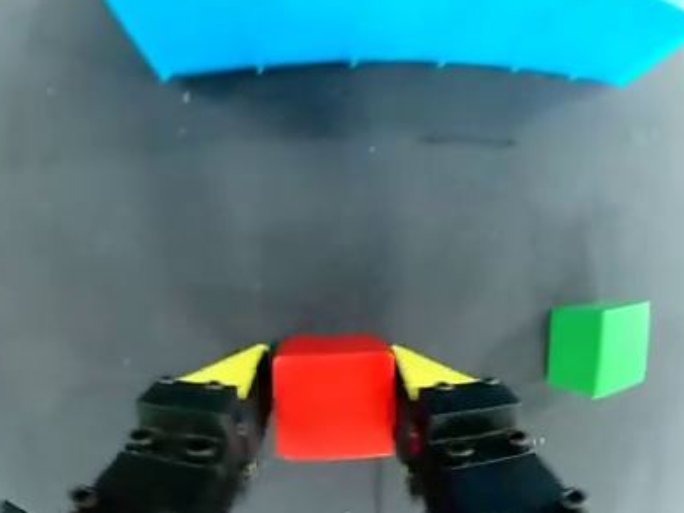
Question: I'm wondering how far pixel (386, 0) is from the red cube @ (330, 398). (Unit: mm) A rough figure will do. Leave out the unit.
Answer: 109

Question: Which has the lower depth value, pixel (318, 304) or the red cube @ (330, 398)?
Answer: red cube @ (330, 398)

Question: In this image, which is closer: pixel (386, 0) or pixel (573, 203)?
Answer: pixel (386, 0)

